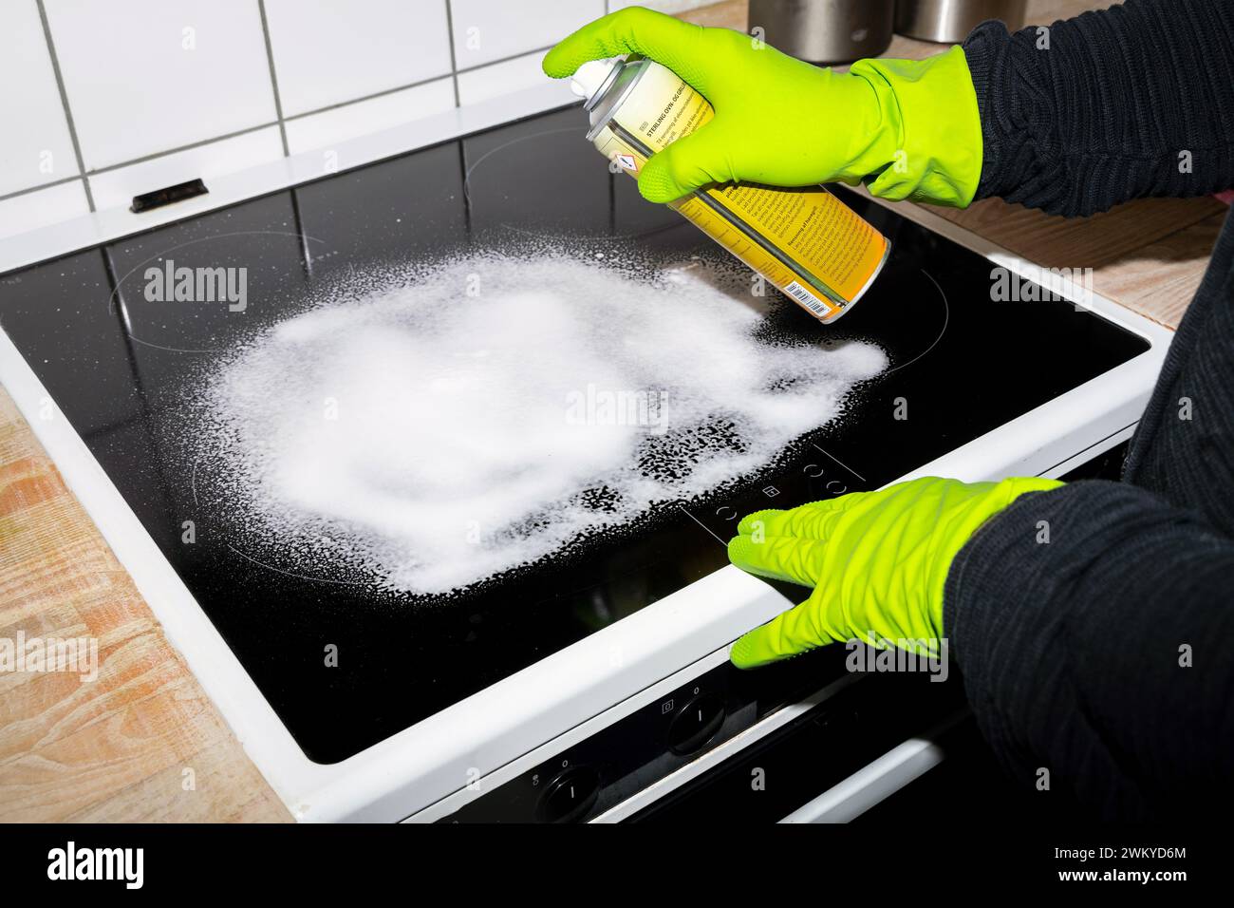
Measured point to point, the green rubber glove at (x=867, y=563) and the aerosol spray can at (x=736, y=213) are 21.2 centimeters apart.
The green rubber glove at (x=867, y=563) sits 87.7 centimeters from the camera.
